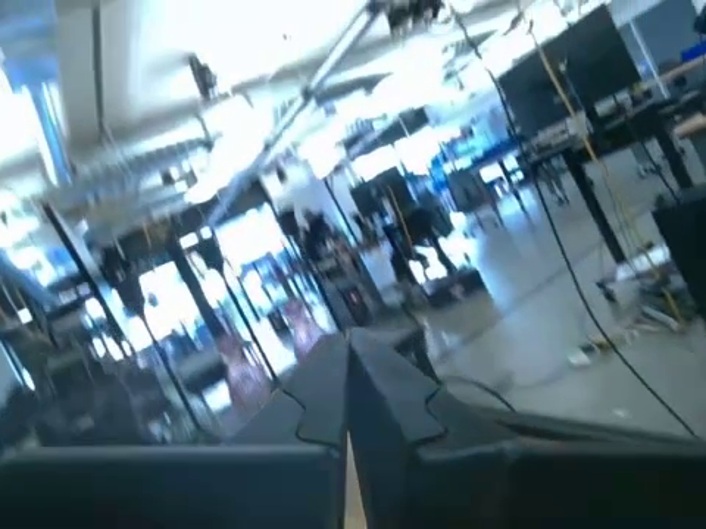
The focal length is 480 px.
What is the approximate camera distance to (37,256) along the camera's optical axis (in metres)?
4.298

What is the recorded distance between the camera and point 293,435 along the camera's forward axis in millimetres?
60

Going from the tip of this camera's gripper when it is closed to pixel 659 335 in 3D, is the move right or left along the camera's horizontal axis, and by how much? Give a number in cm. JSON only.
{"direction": "right", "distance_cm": 142.9}

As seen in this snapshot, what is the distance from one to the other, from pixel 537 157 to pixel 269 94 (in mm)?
2885

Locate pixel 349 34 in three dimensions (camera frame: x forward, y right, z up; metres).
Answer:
(4.432, -0.044, 2.132)

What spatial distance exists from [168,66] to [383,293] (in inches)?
111.88

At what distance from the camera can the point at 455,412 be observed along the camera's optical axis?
0.226 ft

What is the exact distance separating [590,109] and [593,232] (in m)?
2.294

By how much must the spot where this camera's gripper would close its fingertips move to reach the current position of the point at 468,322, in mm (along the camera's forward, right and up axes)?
(3837, 914, -447)

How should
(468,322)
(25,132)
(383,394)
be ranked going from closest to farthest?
(383,394)
(25,132)
(468,322)

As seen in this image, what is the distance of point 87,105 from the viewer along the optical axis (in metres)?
3.584

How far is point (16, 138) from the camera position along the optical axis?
3133 millimetres

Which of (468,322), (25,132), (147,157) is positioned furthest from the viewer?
(147,157)

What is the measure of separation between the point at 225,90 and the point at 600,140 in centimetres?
320.9

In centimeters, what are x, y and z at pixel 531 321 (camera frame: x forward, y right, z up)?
(331.5, 117.8, -37.8)

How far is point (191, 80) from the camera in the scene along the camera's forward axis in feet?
13.192

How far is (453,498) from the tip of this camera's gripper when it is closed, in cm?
6.0

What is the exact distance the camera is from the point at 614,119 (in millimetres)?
2526

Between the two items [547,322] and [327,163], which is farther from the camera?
[327,163]

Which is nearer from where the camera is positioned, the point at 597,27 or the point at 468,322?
the point at 597,27

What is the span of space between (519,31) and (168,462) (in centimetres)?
561.8

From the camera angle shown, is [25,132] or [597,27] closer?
[597,27]

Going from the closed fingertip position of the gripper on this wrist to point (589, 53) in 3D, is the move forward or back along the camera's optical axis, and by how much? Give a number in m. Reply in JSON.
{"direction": "forward", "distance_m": 2.374}

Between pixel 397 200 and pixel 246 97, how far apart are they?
6.025 feet

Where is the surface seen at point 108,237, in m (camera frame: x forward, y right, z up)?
(4.600, -2.488, 0.278)

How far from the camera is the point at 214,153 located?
16.634 feet

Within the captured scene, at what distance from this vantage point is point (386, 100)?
5.213 m
